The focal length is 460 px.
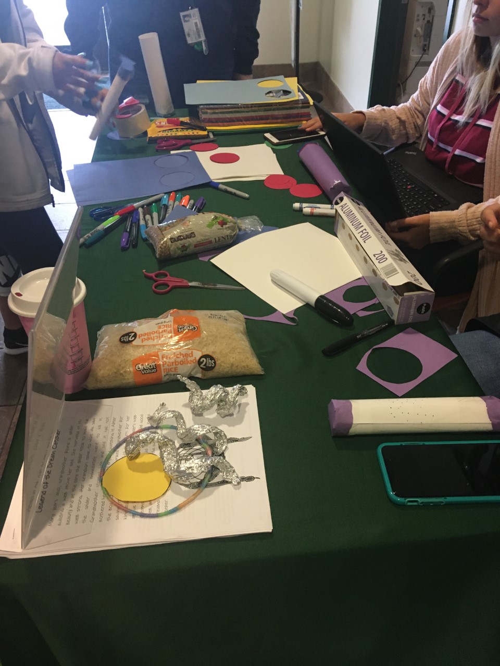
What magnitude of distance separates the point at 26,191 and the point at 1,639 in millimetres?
1160

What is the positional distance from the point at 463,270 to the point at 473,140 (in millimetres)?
382

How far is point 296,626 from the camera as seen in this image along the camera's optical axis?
62 cm

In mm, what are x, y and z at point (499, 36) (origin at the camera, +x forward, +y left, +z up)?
(1229, -662, 786)

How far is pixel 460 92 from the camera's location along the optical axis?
1.42m

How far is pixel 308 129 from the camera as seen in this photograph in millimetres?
1588

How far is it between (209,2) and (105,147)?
0.79 m

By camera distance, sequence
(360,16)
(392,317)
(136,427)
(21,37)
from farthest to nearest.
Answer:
1. (360,16)
2. (21,37)
3. (392,317)
4. (136,427)

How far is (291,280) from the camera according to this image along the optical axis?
3.04 feet

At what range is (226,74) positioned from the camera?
6.72 ft

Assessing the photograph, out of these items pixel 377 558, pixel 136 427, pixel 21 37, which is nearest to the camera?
pixel 377 558

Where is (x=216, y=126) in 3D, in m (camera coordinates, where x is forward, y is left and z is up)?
(1.63, 0.12, 0.73)

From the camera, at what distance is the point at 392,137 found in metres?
1.63

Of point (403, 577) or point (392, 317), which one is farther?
point (392, 317)

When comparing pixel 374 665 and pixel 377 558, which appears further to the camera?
pixel 374 665

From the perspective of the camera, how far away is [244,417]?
2.25ft

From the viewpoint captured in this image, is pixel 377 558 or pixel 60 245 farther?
pixel 60 245

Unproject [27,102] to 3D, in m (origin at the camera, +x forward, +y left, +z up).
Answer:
(1.28, 0.61, 0.64)

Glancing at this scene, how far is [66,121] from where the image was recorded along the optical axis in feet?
13.3

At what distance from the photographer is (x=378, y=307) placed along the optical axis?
884 mm

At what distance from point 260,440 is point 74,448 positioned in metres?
0.26

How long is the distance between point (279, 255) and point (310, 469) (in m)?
0.54

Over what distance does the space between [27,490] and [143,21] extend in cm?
190
